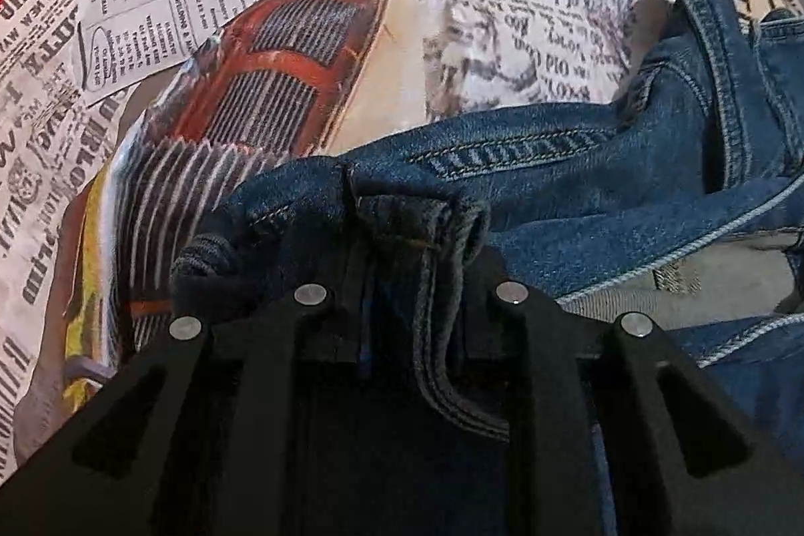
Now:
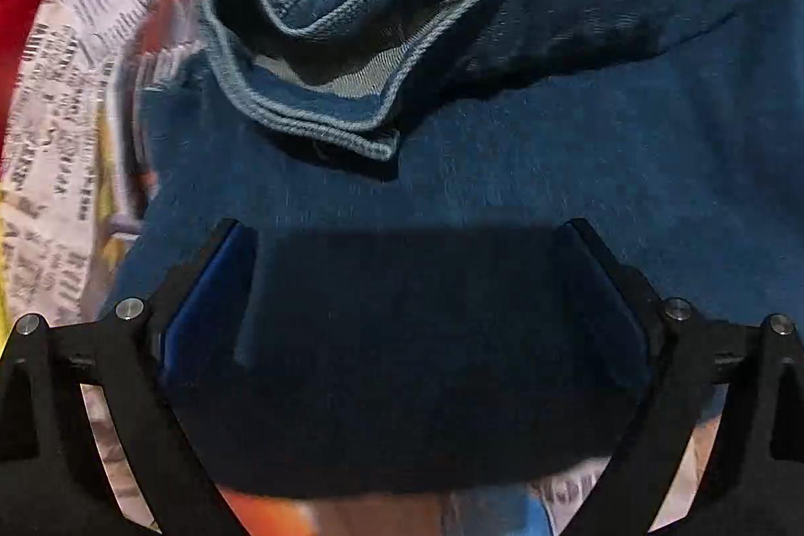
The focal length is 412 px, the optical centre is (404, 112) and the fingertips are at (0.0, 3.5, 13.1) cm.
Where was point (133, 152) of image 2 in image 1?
[130, 282]
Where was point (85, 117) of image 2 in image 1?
[56, 161]
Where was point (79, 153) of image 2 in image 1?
[37, 205]
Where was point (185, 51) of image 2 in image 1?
[237, 156]
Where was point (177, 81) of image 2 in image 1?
[227, 224]
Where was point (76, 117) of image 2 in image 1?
[45, 154]
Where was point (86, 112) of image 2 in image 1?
[60, 155]
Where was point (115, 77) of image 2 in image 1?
[121, 150]
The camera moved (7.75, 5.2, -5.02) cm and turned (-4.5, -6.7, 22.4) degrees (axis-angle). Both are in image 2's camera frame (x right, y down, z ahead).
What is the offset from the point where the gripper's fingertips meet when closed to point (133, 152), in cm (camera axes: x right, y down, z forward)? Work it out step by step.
In image 1: (130, 282)
Lens distortion: too large to triangulate
Estimated depth: about 16.2 cm
Right of the camera: about -12.7 cm
Down from the camera: about 1.9 cm
From the fingertips = (right, down, depth) - fingertips = (-12.7, 1.9, 16.2) - (0.0, 3.5, 13.1) = (-12.7, -1.6, 3.1) cm
Would closing now pinch that exact spot? no
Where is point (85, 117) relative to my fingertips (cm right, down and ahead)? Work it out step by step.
In image 1: (56, 161)
Lens distortion: too large to triangulate
Estimated depth: about 18.1 cm
Right of the camera: about -18.1 cm
Down from the camera: about 0.3 cm
From the fingertips = (right, down, depth) - fingertips = (-18.1, 0.3, 18.1) - (0.0, 3.5, 13.1) = (-18.1, -3.2, 5.0) cm
Would closing now pinch that exact spot? no
